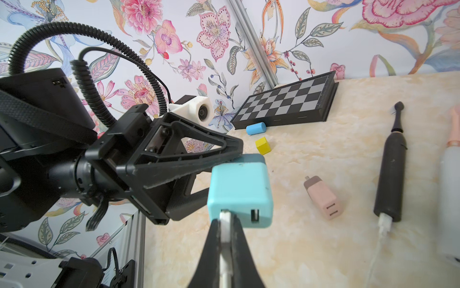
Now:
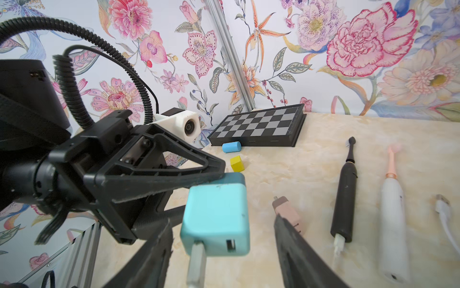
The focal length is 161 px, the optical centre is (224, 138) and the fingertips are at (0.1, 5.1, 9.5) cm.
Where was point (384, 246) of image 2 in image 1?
[444, 226]
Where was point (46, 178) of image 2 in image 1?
[85, 174]
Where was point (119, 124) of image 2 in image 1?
[139, 118]
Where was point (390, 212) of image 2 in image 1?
[453, 187]
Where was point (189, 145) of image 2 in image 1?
[206, 129]
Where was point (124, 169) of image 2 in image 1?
[150, 158]
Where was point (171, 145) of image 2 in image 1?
[188, 130]
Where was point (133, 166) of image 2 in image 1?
[157, 154]
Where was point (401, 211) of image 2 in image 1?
out of view
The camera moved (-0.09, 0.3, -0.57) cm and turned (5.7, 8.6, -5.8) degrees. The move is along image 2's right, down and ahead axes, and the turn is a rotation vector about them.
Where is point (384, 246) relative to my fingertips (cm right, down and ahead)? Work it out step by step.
In image 1: (444, 226)
Lens distortion: small
Corrected for the turn = (444, 226) rotated by (-5.7, -8.6, 5.8) degrees = (387, 250)
Shift in y = 250 - 246 = 4 px, too small to triangulate
Depth ≈ 19.3 cm
Right of the camera ≈ 19.2 cm
Down from the camera ≈ 12.1 cm
From the fingertips = (right, down, depth) - fingertips = (19.2, 12.1, 19.3) - (0.1, 5.1, 9.5) = (19.1, 7.0, 9.8) cm
Between the fingers? no
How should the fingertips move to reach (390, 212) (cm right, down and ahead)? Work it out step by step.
In image 1: (453, 187)
Lens distortion: small
Corrected for the turn = (453, 187) rotated by (-5.7, -8.6, 5.8) degrees = (393, 214)
Shift in x = 393 - 390 = 3 px, too small to triangulate
Depth ≈ 21.2 cm
Right of the camera ≈ 21.9 cm
Down from the camera ≈ 9.1 cm
From the fingertips = (right, down, depth) - fingertips = (21.9, 9.1, 21.2) - (0.1, 5.1, 9.5) = (21.8, 4.0, 11.7) cm
Between the fingers? no
